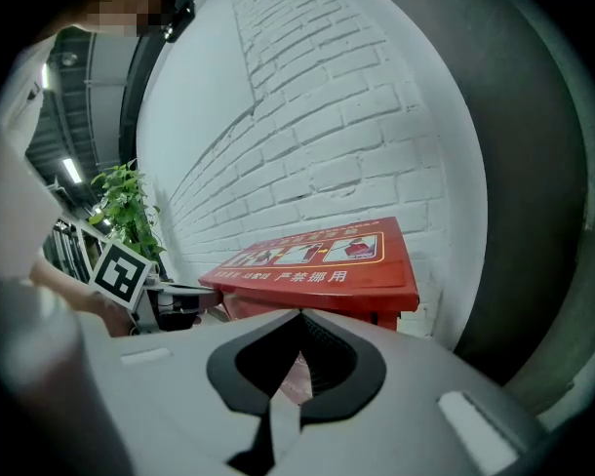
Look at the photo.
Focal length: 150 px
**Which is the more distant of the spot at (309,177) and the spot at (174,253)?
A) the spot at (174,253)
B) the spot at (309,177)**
A) the spot at (174,253)

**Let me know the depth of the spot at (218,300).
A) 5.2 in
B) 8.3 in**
B) 8.3 in

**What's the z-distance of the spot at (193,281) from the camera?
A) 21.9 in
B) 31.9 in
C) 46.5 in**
C) 46.5 in

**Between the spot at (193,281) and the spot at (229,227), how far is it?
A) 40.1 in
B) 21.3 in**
A) 40.1 in

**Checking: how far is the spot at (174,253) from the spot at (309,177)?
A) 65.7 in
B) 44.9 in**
A) 65.7 in

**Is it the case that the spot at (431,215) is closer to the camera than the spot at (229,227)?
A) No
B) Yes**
B) Yes

